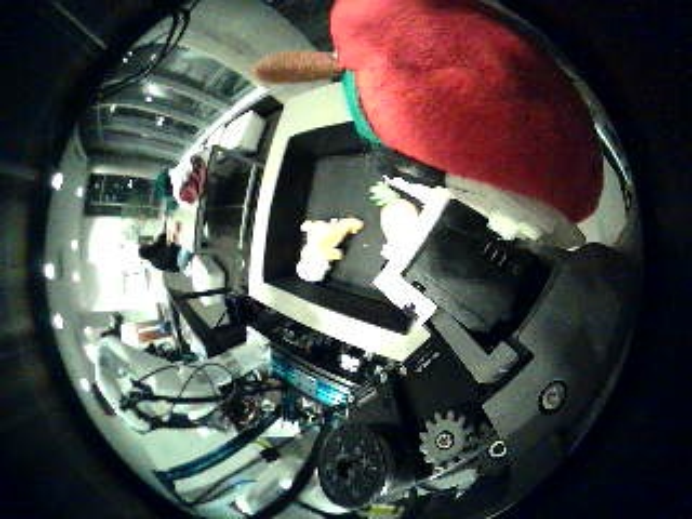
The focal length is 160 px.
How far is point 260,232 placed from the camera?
0.606 meters

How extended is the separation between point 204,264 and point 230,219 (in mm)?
706

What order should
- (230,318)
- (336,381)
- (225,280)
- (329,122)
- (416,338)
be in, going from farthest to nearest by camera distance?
(225,280) > (230,318) > (329,122) > (336,381) > (416,338)

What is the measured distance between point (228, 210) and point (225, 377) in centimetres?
215.4

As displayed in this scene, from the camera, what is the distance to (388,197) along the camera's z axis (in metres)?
0.349

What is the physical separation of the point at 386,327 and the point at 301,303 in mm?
333

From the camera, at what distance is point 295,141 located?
382mm

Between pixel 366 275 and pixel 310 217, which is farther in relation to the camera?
pixel 310 217

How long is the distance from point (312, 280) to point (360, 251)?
5.67 inches

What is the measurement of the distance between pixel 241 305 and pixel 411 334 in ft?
4.549

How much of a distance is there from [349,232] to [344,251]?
0.181ft

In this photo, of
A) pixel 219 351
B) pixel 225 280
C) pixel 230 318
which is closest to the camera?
pixel 219 351

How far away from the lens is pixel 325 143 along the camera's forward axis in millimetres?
390

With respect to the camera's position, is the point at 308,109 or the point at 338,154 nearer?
the point at 338,154

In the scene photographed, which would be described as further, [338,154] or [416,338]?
[338,154]

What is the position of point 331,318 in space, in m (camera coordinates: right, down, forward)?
(-0.035, 0.192, 0.477)

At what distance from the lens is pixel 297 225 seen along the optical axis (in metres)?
0.477

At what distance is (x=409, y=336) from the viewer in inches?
15.00

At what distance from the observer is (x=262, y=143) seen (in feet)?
5.199

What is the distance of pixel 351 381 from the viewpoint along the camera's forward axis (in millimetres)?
395

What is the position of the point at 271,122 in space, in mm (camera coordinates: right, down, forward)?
(-892, -1659, 1545)

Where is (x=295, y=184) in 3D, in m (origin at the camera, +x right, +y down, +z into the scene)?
(-0.138, -0.203, 0.434)

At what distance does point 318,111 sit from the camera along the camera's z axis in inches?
19.33
